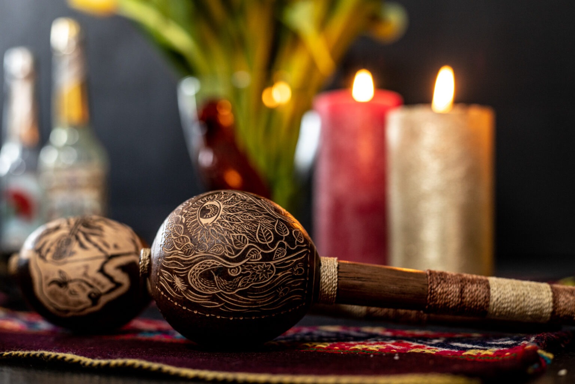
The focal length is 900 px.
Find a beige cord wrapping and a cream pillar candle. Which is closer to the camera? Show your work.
Beige cord wrapping: at (520, 300), depth: about 47.1 cm
Cream pillar candle: at (440, 189), depth: about 64.2 cm
Compare the depths: 47.1 < 64.2
Answer: beige cord wrapping
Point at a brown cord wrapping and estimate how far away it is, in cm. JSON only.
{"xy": [457, 293], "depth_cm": 46.7}
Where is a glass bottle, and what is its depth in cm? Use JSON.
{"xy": [71, 135], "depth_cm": 92.8}
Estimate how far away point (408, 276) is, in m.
0.467
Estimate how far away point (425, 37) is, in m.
1.001
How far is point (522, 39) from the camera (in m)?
0.965
